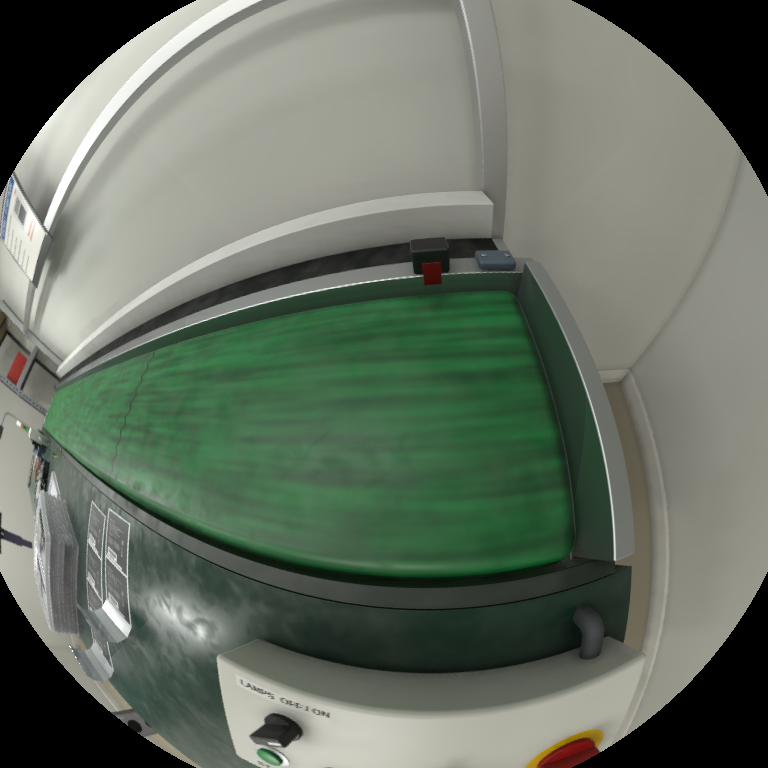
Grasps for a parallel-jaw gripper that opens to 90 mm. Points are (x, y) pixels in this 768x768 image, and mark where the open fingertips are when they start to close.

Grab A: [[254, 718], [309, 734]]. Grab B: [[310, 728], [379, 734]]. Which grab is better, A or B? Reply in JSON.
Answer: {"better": "A", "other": "misses"}

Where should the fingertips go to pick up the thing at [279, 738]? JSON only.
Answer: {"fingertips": [[250, 712], [314, 740]]}

